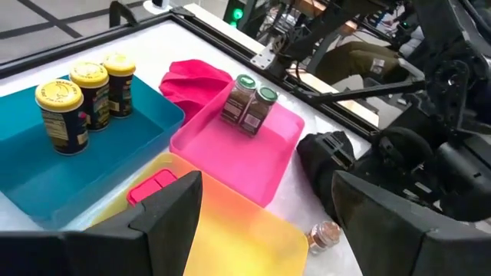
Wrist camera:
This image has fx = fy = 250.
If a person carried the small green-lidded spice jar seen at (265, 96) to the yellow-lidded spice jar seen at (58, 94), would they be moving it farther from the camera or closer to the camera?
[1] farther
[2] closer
2

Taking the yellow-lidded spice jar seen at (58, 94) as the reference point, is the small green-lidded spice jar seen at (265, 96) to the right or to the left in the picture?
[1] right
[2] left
1

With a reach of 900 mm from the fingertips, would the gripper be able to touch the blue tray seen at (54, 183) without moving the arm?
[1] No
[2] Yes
2

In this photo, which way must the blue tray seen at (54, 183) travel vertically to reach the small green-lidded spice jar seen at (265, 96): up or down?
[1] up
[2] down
1

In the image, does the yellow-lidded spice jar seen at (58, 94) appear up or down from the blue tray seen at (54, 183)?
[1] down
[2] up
2

